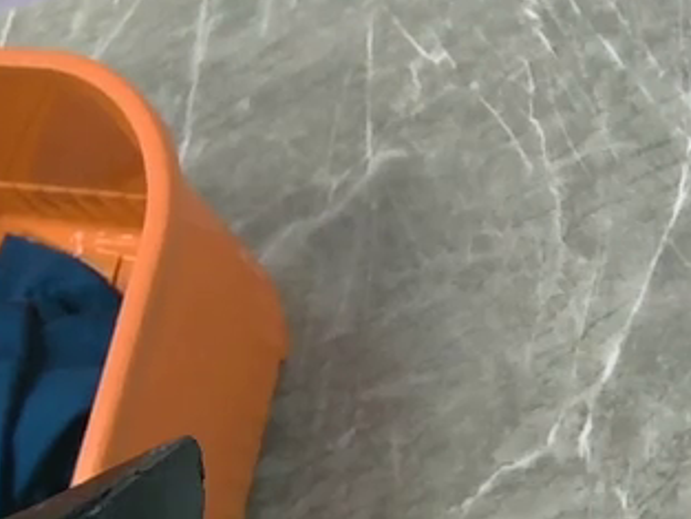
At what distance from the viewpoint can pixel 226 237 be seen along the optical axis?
0.392 meters

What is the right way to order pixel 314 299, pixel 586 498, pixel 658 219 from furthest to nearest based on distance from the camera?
pixel 314 299 → pixel 658 219 → pixel 586 498

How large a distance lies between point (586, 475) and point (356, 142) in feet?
0.751

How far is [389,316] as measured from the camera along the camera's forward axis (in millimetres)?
461

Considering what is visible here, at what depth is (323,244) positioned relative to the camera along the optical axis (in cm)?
49.1

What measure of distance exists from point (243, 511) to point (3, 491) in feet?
0.396

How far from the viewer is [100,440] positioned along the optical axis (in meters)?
0.293

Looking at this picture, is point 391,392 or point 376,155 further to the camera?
point 376,155

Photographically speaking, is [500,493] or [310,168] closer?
[500,493]

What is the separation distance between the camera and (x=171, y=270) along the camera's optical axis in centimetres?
32.5

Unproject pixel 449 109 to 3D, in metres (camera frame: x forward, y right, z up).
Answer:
(0.497, 0.059, 0.084)

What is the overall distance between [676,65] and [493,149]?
10.9cm

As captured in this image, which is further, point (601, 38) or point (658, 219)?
point (601, 38)

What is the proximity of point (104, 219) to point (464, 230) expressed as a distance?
0.636 feet

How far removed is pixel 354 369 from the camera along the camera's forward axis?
456 mm

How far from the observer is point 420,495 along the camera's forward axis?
419 millimetres

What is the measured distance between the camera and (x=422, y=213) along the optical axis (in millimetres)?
478

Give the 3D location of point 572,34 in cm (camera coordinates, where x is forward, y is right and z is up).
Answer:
(48.9, 12.8, 12.6)

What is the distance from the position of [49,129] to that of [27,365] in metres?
0.105

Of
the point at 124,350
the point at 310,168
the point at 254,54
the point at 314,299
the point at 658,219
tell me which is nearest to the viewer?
the point at 124,350

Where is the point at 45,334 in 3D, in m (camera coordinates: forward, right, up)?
(0.422, -0.136, -0.036)

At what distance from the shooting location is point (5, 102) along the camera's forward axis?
401 mm

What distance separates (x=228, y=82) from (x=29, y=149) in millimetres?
147
